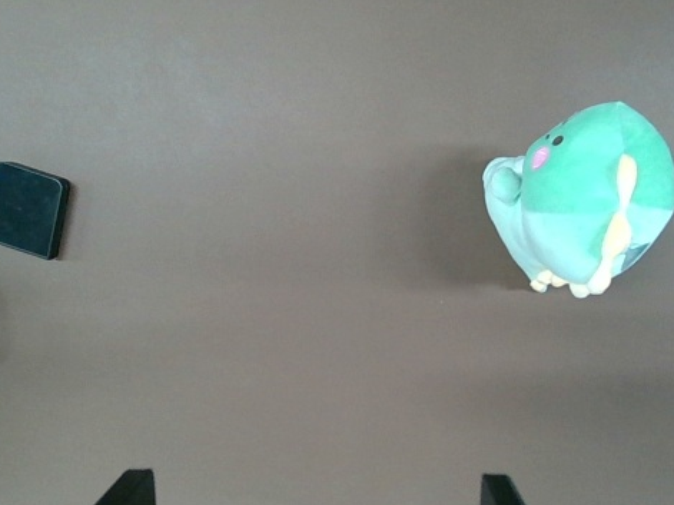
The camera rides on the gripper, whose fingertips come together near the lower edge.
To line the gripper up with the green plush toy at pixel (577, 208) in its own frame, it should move 0.159 m to the right and 0.087 m up.
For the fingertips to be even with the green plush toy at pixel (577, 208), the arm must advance 0.216 m.
